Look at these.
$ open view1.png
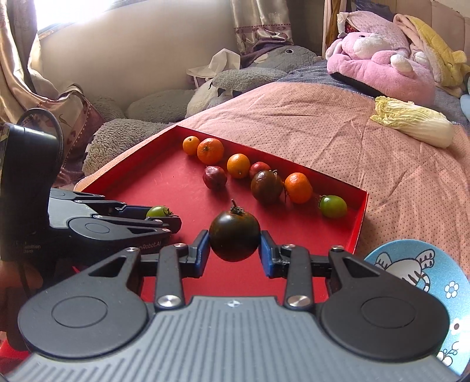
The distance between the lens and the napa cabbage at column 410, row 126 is 34.5 cm.
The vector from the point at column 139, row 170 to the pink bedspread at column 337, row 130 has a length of 37.2 cm.
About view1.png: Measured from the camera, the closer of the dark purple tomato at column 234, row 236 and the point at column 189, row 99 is the dark purple tomato at column 234, row 236.
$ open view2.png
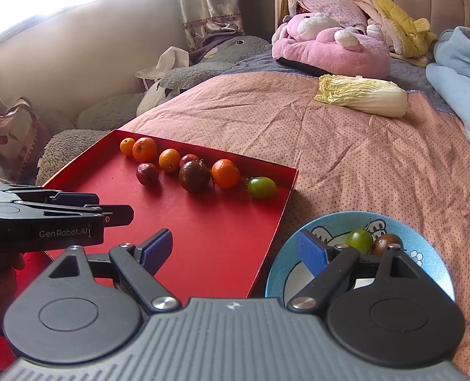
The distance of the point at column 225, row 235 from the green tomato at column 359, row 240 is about 14.4 cm.
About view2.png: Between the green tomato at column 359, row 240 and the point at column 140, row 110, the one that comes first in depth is the green tomato at column 359, row 240.
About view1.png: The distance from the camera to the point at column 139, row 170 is 33.9 cm.
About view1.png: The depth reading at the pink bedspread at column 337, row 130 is 38.8 cm.
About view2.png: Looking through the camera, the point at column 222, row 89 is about 52.5 cm away.
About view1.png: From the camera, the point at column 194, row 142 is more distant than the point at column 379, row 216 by 10.2 cm.
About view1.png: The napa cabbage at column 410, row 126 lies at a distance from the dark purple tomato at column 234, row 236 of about 46.3 cm.
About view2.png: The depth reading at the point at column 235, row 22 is 125.4 cm.
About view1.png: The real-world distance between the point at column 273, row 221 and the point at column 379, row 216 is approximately 14.6 cm.
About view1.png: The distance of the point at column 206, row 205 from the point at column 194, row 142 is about 11.7 cm.
